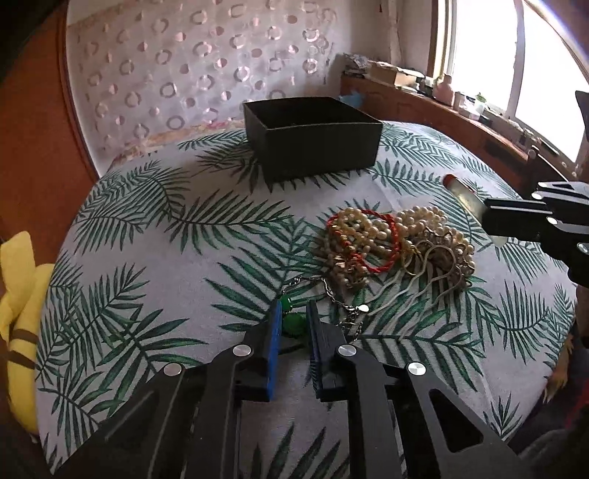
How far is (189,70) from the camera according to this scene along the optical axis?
49.44 inches

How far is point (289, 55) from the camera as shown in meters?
1.432

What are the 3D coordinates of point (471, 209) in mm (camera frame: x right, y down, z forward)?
(111, -26, 108)

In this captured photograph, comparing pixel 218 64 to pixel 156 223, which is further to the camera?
pixel 218 64

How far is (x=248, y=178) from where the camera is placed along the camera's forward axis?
0.728 ft

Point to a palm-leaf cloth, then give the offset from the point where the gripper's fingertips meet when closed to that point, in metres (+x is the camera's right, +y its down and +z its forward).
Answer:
[147,240], offset (-0.127, -0.044, 0.037)

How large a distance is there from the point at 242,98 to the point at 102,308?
2.075 metres

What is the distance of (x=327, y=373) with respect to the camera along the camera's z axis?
0.229 feet

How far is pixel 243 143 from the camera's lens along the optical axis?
0.933 ft

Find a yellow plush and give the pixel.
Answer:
[18, 287]

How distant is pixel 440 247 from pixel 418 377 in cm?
12.3

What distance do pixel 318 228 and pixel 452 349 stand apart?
0.437 feet

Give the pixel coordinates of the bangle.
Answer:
(468, 195)

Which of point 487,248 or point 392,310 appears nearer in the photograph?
point 392,310

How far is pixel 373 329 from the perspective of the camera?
0.122 meters

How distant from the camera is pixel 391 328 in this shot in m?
0.122

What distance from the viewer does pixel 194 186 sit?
0.216 meters

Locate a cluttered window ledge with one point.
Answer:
[463, 100]

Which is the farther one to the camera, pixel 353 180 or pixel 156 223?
pixel 353 180

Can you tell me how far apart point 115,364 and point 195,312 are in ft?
0.235

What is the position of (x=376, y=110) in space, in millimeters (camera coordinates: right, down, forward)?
(683, -1163, 1530)

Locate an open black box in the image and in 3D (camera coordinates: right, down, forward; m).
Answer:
(317, 155), at (0.022, -0.093, 0.205)
